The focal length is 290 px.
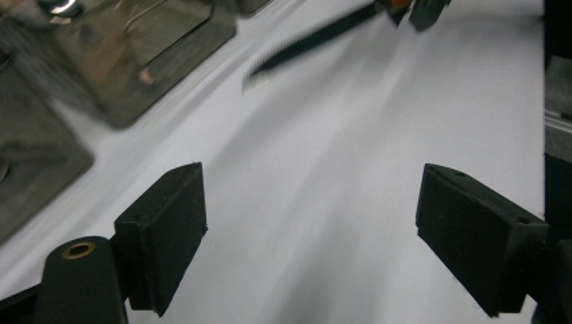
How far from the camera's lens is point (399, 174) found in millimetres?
191

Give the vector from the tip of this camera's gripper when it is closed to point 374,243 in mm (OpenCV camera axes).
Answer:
(40, 38, 50)

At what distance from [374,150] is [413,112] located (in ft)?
0.172

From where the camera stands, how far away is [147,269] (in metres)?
0.066

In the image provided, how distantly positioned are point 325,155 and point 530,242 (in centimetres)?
14.0

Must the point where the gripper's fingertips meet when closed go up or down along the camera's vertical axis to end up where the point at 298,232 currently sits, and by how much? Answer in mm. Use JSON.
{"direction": "down", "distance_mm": 33}

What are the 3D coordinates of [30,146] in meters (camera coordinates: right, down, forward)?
(-0.132, -0.008, 0.150)

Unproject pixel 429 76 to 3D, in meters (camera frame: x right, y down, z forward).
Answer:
(0.123, -0.074, 0.250)

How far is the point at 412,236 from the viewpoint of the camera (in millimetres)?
166

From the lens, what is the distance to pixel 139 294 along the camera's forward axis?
68 millimetres

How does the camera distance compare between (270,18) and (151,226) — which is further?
(270,18)

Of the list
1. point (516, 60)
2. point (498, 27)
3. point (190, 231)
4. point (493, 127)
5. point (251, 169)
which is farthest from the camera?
point (498, 27)

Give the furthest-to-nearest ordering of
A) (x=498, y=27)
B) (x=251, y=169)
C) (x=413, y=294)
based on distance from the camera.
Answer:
(x=498, y=27) → (x=251, y=169) → (x=413, y=294)

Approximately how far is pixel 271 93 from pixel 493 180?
0.167 m

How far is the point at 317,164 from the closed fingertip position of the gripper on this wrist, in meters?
0.083

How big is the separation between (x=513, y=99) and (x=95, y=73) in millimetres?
303

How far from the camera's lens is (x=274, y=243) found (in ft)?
0.534

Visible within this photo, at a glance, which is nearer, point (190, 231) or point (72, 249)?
point (72, 249)

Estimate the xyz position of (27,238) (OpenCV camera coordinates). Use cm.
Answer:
(-14.4, 4.2, 16.2)

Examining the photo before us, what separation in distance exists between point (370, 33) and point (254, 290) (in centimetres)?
25.8

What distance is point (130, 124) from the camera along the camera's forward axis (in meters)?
0.209

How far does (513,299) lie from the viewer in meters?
0.067

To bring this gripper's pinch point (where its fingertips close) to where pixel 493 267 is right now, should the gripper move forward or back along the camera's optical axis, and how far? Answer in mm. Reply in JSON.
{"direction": "back", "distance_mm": 45}

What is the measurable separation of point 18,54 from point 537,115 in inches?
13.10

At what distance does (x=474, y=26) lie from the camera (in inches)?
11.70

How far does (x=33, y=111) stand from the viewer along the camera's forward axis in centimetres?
14.5
